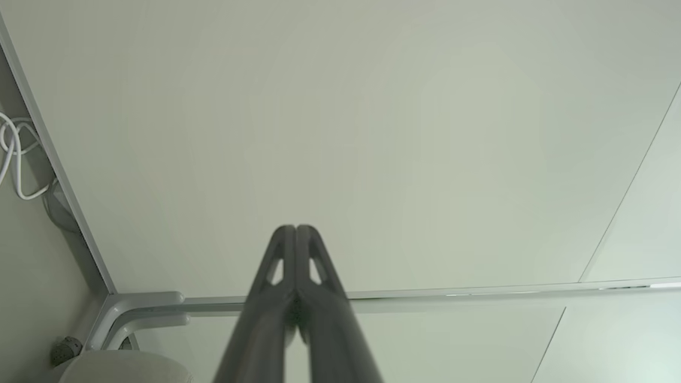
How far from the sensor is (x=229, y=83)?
0.633 metres

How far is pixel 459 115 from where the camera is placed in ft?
2.313

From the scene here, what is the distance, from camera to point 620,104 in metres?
0.721

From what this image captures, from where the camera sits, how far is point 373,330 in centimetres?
95.1

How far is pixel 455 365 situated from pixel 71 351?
0.983m

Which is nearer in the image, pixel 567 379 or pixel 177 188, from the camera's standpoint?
pixel 177 188

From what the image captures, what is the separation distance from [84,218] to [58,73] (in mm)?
312

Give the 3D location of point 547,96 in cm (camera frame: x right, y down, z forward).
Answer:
(37.1, -17.1, 70.0)

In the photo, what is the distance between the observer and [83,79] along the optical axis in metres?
0.599

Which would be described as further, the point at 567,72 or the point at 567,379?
the point at 567,379

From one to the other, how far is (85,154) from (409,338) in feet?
2.887

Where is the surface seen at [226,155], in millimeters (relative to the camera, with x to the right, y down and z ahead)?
(-221, -70, 700)

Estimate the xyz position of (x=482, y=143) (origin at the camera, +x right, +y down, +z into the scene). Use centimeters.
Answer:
(27.0, -9.3, 73.7)

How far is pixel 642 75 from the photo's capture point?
27.38 inches

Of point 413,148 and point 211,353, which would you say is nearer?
point 413,148

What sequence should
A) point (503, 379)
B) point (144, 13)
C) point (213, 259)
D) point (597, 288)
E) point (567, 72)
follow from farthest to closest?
point (503, 379), point (597, 288), point (213, 259), point (567, 72), point (144, 13)

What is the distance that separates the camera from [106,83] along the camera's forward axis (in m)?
0.608

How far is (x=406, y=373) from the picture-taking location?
1059mm

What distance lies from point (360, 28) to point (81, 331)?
0.915m

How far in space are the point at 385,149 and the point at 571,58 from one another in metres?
0.349

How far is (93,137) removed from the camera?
2.141ft

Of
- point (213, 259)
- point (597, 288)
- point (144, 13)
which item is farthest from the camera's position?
point (597, 288)

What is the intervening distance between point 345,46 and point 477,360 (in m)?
0.911
